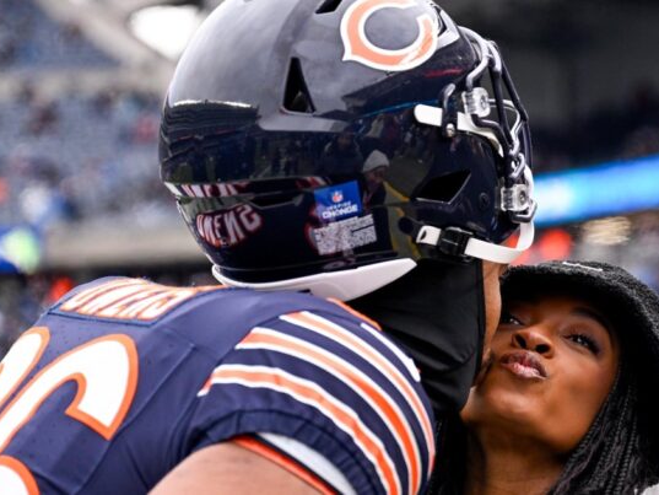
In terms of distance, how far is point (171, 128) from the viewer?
5.43 ft

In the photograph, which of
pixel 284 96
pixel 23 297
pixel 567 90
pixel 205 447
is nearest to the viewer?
pixel 205 447

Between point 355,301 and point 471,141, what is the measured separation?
27cm

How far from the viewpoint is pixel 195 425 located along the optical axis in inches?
50.9

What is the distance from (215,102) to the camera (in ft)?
5.22

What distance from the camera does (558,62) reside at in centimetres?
1546

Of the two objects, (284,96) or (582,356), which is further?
(582,356)

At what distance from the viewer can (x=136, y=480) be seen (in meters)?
1.34

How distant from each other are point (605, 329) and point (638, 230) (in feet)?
42.8

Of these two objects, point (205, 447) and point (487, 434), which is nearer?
point (205, 447)

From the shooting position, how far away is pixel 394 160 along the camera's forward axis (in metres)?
1.63

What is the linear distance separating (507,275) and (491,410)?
249 millimetres

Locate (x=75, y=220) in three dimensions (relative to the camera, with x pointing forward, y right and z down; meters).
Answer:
(20.64, -3.96, -0.42)

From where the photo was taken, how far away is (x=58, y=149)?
72.0ft

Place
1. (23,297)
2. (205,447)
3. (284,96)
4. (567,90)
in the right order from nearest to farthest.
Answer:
(205,447), (284,96), (567,90), (23,297)

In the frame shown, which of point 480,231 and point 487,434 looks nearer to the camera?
point 480,231

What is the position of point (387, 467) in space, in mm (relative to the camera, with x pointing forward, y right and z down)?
(1330, 58, 223)

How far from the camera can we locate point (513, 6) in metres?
14.9

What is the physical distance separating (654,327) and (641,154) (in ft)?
42.7

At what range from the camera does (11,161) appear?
860 inches

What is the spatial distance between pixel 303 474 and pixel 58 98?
2277 cm

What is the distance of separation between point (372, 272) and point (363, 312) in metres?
0.05

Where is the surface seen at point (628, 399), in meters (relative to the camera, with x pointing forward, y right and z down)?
(2.21, 0.51, 0.26)
